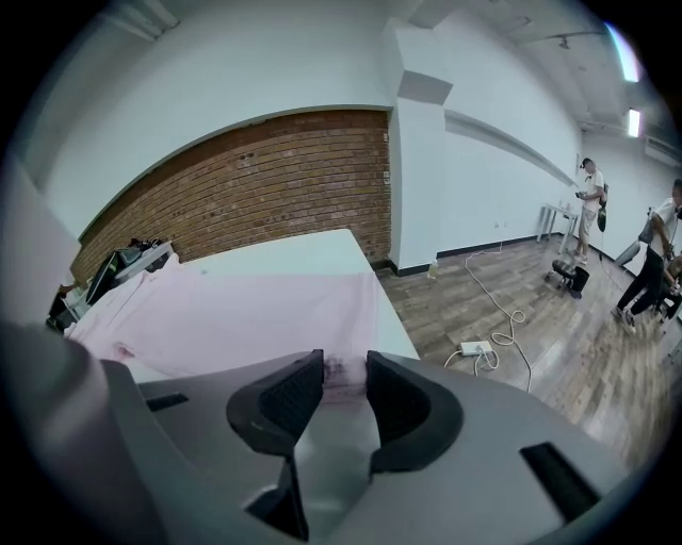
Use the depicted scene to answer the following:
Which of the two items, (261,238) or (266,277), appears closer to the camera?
(266,277)

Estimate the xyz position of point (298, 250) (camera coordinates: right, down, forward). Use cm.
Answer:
(-9.1, -4.8, 30.7)

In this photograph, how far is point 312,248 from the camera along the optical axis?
30.8 cm

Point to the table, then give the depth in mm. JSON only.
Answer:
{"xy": [287, 251], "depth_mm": 310}

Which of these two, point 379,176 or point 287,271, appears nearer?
point 287,271

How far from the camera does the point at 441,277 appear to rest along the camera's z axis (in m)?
1.447

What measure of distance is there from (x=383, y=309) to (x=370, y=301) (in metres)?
0.017

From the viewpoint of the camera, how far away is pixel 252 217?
1168 millimetres

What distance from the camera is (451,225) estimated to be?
1555 mm

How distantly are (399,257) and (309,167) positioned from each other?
1064 mm

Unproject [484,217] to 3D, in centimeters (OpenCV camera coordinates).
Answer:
(173.6, -71.5, 156.9)

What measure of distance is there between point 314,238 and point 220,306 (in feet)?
0.767

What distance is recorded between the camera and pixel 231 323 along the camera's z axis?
15.1cm

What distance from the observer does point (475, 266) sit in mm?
1524

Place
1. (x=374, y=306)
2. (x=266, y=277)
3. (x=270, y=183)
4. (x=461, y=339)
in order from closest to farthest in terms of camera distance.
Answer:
(x=374, y=306) → (x=266, y=277) → (x=461, y=339) → (x=270, y=183)

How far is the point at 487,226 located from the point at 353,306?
8.102ft

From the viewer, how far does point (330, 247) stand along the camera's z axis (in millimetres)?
303

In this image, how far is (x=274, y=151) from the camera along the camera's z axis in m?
0.958
